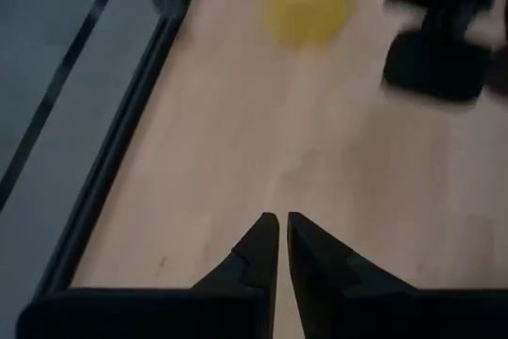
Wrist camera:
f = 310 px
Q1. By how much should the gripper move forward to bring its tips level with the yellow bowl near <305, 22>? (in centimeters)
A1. 33.6 cm.

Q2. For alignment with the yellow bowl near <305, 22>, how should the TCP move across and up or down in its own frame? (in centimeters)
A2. 4.9 cm right, then 10.4 cm up.

